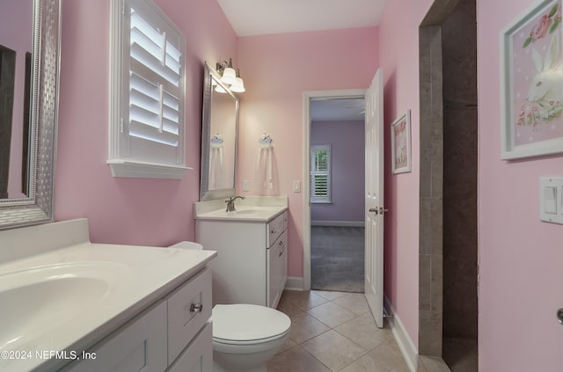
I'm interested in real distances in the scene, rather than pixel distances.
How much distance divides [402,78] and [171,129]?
164cm

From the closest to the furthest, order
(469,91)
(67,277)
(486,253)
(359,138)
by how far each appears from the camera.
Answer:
(67,277), (486,253), (469,91), (359,138)

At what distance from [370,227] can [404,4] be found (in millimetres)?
1711

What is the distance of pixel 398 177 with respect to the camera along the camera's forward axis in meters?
1.97

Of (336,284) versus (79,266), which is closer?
(79,266)

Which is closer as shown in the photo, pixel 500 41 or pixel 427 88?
pixel 500 41

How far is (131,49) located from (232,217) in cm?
116

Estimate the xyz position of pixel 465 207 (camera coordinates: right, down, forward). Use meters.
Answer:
(1.25, 0.14, 1.75)

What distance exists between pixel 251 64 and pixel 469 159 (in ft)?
7.54

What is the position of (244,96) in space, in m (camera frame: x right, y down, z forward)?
(-0.42, -1.00, 2.87)

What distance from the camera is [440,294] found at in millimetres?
1497

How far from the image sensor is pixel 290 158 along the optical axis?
2.78 m

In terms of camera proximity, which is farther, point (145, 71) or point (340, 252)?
point (340, 252)

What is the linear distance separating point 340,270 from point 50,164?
3.09 metres

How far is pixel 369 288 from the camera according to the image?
91.5 inches

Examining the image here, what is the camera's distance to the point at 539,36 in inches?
26.4

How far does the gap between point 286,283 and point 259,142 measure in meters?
1.55

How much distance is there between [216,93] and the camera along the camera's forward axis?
2.27 m

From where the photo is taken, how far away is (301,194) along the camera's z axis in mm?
2758

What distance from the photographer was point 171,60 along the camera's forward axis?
1604mm

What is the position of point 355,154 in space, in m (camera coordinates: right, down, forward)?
(1.87, -0.80, 6.46)

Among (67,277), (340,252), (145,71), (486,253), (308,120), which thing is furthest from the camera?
(340,252)

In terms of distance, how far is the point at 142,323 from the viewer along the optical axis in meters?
0.57
